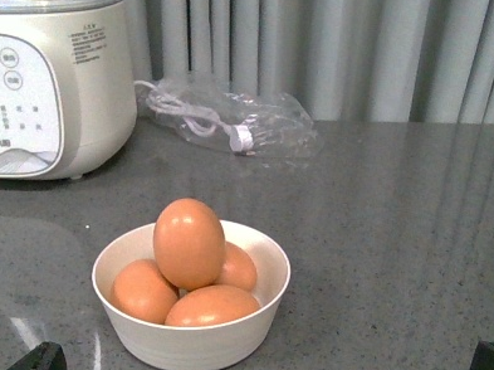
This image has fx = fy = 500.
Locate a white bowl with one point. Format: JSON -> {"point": [192, 349]}
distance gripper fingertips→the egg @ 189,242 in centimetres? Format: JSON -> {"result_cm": 19.0}
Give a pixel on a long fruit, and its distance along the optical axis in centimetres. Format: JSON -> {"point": null, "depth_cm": null}
